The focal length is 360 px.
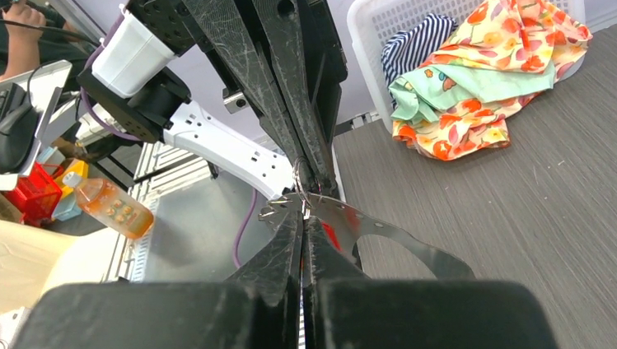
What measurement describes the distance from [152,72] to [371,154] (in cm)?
42.9

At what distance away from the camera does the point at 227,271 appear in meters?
0.670

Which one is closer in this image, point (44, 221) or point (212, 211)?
point (212, 211)

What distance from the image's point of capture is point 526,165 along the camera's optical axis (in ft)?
1.799

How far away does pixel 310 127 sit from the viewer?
15.7cm

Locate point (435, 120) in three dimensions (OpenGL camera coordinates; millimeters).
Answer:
(214, 91, -600)

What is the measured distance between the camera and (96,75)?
42.6 cm

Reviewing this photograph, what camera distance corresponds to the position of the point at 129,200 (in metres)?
0.786

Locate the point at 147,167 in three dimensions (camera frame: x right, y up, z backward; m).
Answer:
(-0.461, 0.020, -1.016)

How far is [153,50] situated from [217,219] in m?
0.476

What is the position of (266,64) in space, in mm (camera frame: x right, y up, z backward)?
(-19, 49, -160)

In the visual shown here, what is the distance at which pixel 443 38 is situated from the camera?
0.647m

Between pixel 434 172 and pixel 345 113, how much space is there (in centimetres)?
28.3

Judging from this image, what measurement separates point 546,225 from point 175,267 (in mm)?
662

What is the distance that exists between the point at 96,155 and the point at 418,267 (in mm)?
1519

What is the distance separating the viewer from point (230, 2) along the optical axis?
15.6 cm

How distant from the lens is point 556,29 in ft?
1.895

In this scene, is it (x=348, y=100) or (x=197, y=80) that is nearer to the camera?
(x=197, y=80)

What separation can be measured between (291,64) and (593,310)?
18.54 inches

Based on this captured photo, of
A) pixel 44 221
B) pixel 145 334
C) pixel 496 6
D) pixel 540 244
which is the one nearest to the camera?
pixel 145 334

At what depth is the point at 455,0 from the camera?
628 mm

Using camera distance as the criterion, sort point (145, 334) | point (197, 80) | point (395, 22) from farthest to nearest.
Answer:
point (197, 80) > point (395, 22) > point (145, 334)

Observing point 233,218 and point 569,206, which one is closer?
point 569,206
